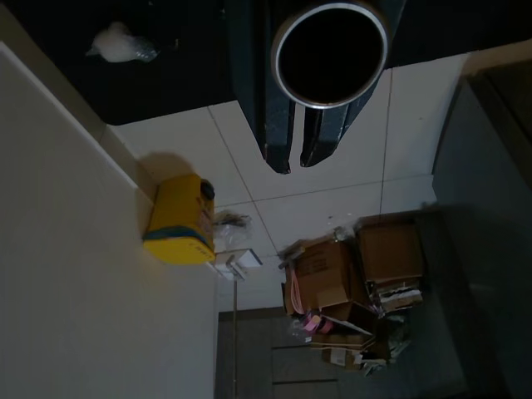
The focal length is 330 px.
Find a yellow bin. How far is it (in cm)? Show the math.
Position in the image: (178, 236)
Opposite edges: (150, 219), (212, 218)
Size in pixels = sqrt((212 - 150)**2 + (219 - 218)**2) = 62 px
Actual size ~ 21.7 cm
Distance from the camera = focal length * actual size / size in pixels = 330 * 21.7 / 62 = 115.5 cm
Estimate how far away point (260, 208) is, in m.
1.421
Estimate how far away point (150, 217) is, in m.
1.191
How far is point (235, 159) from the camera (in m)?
1.160
